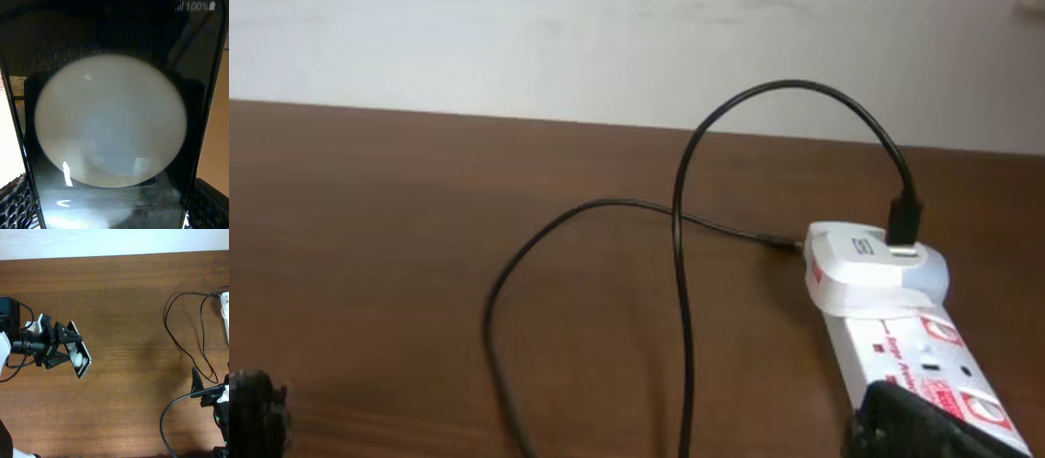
Please find the distance between the strip at (913, 372) and the gripper's fingertips.
0.27 meters
